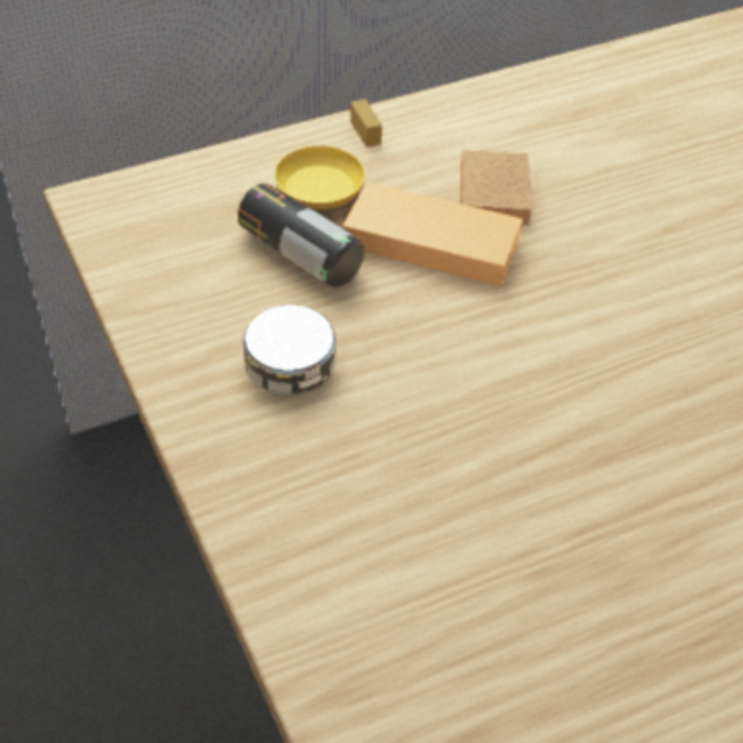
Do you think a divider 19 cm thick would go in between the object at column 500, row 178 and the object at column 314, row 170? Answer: no
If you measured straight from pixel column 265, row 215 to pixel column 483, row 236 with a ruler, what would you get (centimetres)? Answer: 22 cm
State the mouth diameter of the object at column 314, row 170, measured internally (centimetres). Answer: 9 cm
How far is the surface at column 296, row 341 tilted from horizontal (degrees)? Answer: 0 deg
